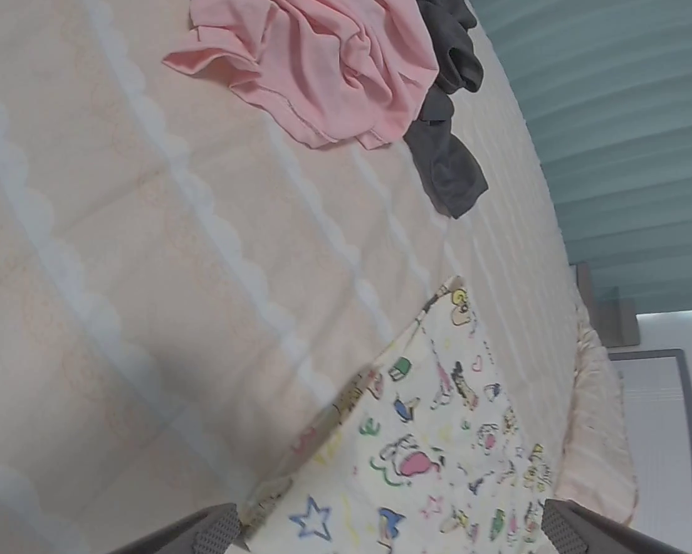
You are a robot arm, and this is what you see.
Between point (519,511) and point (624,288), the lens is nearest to point (519,511).
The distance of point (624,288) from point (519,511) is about 156.1cm.
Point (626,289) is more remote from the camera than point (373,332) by 109.8cm.
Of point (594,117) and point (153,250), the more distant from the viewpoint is point (594,117).
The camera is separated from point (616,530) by 4.2cm.
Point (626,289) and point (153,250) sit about 195.4cm from each other.
